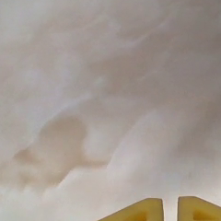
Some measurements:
Taking depth into account, the surface at 77,0 and the surface at 2,103 are 6.0 centimetres apart.
The range from the camera to the surface at 168,50 is 13.8 centimetres.
The surface at 42,37 sits 16.0 centimetres from the camera.
The surface at 43,197 appears at a camera distance of 17.3 centimetres.
From the viewpoint of this photo, the surface at 33,158 is 17.2 centimetres away.
The segment joining the surface at 33,158 and the surface at 168,50 has a length of 8.0 centimetres.
Taking depth into account, the surface at 43,197 and the surface at 205,123 are 8.3 centimetres apart.
